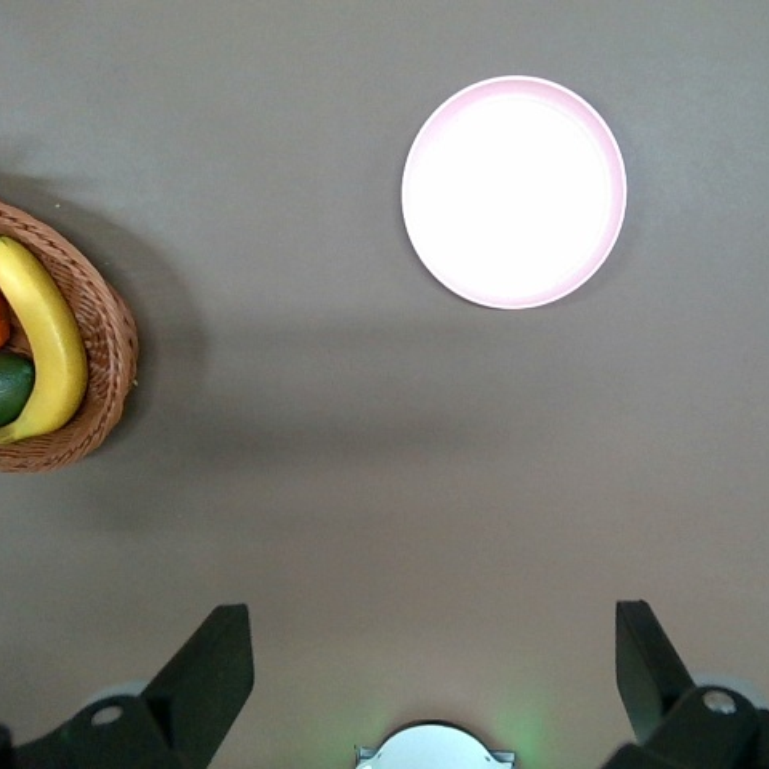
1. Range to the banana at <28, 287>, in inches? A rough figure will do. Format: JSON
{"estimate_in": 22}
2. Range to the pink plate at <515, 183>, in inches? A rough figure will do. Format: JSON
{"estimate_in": 22}
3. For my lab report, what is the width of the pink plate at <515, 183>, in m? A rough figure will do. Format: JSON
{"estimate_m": 0.20}
